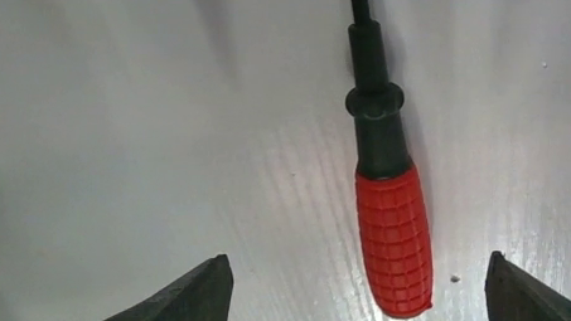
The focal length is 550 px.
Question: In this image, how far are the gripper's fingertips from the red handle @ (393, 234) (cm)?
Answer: 2.1

